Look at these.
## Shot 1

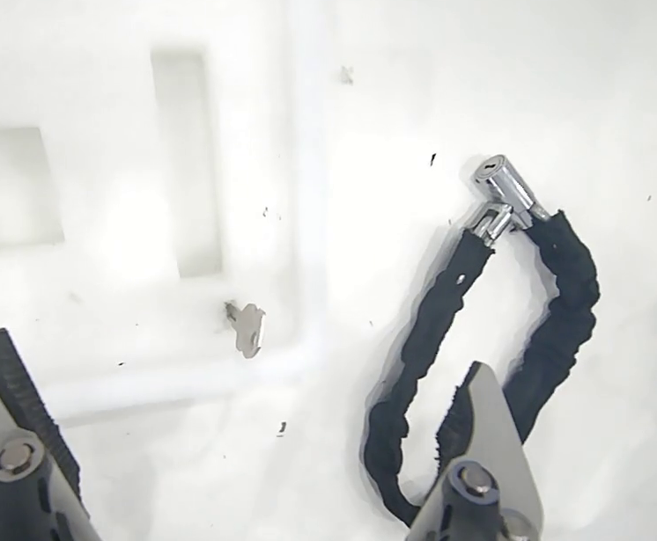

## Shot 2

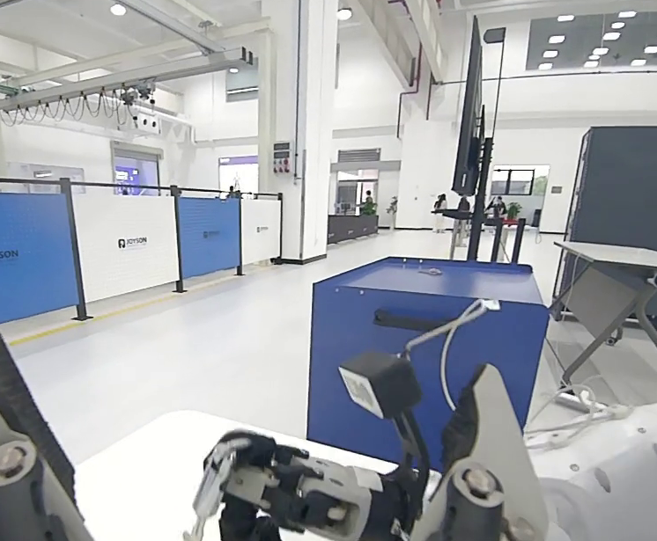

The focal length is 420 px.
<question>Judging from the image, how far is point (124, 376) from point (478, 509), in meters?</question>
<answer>2.597 meters</answer>
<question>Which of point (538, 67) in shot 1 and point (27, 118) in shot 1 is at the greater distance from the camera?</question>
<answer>point (538, 67) in shot 1</answer>
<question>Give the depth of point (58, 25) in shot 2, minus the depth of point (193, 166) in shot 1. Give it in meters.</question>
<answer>5.132 meters</answer>
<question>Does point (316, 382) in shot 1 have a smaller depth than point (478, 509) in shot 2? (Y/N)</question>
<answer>N</answer>
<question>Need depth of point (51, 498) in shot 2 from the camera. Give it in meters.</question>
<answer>0.066 meters</answer>
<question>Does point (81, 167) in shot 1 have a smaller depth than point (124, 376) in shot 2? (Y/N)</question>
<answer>Y</answer>
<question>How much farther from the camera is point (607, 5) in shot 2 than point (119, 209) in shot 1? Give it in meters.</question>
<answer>6.148 meters</answer>
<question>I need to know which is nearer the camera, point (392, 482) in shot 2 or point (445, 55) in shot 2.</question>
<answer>point (392, 482) in shot 2</answer>
